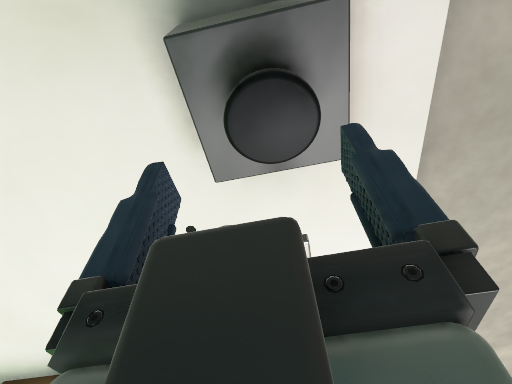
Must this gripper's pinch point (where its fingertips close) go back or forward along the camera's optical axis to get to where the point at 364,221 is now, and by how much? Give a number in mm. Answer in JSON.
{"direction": "back", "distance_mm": 35}

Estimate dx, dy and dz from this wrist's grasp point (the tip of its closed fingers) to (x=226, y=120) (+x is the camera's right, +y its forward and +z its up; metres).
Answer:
(-0.018, 0.029, 0.032)

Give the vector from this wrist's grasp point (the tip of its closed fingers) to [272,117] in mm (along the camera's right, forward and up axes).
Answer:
(12, 28, 34)

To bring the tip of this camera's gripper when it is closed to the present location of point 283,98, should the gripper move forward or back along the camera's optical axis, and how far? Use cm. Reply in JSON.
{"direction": "forward", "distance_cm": 2.0}

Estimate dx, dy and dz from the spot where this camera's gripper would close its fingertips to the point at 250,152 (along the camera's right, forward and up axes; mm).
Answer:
(-3, 44, 13)

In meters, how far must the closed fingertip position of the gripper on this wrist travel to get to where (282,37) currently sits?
0.09

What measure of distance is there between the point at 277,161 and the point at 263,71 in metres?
0.06

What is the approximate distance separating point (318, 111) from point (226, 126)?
2.41 inches

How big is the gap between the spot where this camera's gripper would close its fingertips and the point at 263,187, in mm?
165

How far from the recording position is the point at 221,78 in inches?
7.80

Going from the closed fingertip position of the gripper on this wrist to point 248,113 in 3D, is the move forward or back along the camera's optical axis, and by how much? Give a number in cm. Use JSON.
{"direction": "forward", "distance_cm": 2.6}

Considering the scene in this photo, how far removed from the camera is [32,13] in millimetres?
213

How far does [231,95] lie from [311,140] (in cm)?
6.2

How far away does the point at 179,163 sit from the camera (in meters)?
0.30

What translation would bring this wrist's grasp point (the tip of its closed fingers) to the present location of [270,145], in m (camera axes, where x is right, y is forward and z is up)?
(0.011, 0.041, 0.018)

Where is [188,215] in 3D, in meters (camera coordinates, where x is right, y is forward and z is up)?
(-0.082, 0.345, -0.029)

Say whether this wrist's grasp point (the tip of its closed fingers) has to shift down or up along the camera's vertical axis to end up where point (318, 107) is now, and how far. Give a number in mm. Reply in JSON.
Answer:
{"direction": "up", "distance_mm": 40}

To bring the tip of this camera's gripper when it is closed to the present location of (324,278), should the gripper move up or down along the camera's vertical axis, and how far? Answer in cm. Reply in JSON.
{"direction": "down", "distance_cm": 3.6}

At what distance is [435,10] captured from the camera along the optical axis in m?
0.22

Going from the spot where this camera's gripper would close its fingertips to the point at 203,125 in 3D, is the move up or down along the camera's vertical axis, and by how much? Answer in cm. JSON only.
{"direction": "up", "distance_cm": 3.7}
